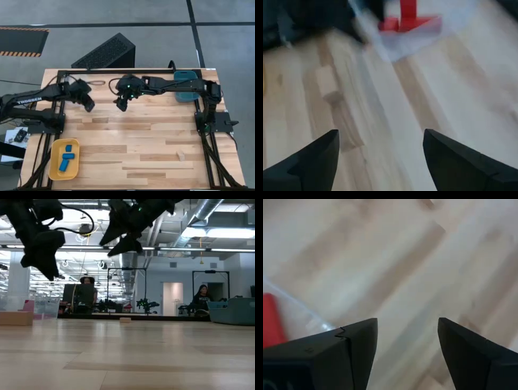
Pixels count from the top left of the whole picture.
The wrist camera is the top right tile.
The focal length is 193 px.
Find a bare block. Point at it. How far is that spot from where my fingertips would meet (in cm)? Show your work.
Where the fingertips would meet: pixel (382, 138), depth ≈ 10.9 cm
Bare block: pixel (328, 82), depth ≈ 33.3 cm
Ahead = object depth − fingertip depth = 33.3 − 10.9 = 22.4 cm
Right of the fingertips ≈ -7.3 cm
Down from the fingertips ≈ -5.9 cm
Distance = √(ahead² + right² + down²) = √(22.4² + (-7.3)² + (-5.9)²) = 24.3 cm
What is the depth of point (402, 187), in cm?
26.4
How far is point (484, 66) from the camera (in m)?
0.311
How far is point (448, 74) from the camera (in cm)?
32.0
